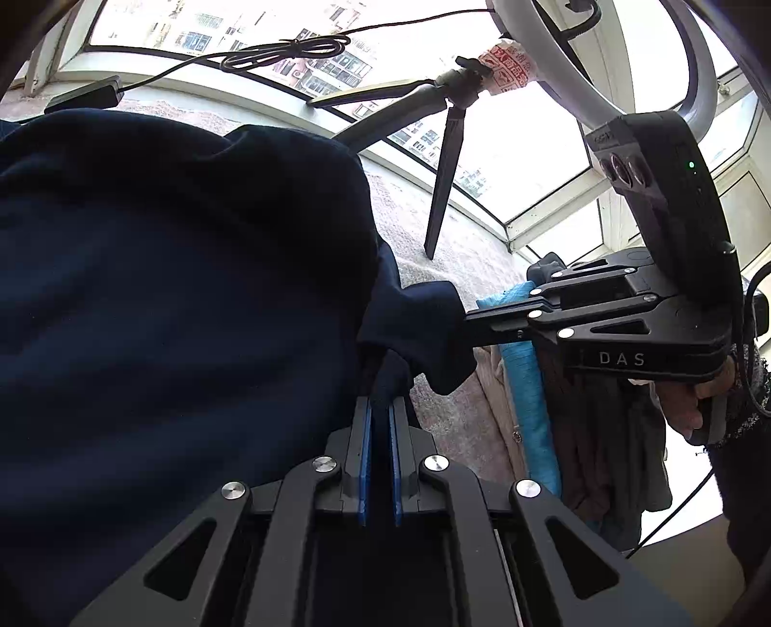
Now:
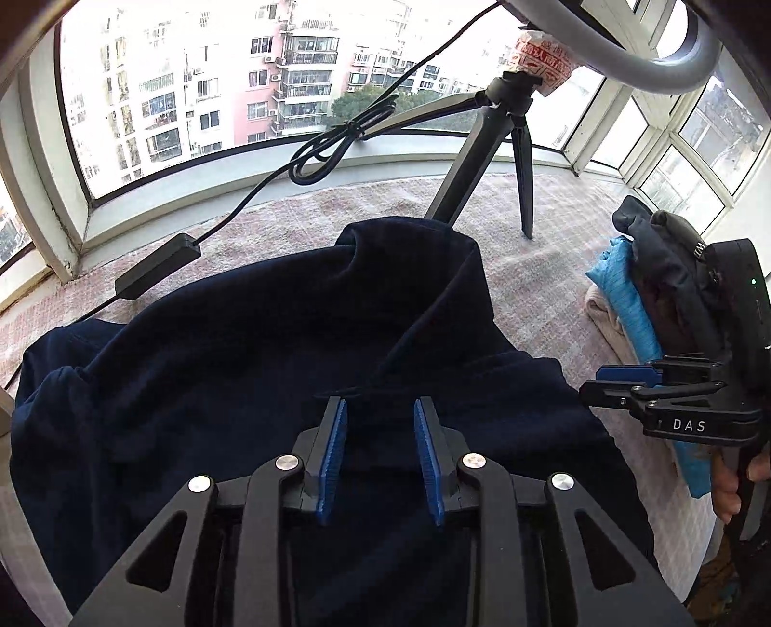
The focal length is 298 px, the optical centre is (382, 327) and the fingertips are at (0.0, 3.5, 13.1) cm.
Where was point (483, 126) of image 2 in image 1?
[414, 93]
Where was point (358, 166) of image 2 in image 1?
[299, 127]
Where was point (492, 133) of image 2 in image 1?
[419, 103]
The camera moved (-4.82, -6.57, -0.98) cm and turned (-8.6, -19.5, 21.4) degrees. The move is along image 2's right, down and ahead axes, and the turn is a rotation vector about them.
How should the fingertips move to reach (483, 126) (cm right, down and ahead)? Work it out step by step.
In image 1: (414, 93)
Lens distortion: too large to triangulate
Depth ≈ 13.8 cm
Right of the camera ≈ 5.9 cm
Down from the camera ≈ -11.7 cm
Offset = (right, down, depth) - fingertips = (5.9, -11.7, 13.8) - (0.0, 3.5, 13.1) = (5.9, -15.2, 0.7) cm
If I closed now, would that point be between the fingertips? no
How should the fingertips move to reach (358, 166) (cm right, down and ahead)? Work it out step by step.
In image 1: (299, 127)
Lens distortion: too large to triangulate
Depth ≈ 29.5 cm
Right of the camera ≈ -2.6 cm
Down from the camera ≈ -17.7 cm
Offset = (right, down, depth) - fingertips = (-2.6, -17.7, 29.5) - (0.0, 3.5, 13.1) = (-2.6, -21.2, 16.4) cm
If I closed now, would that point be between the fingertips? no
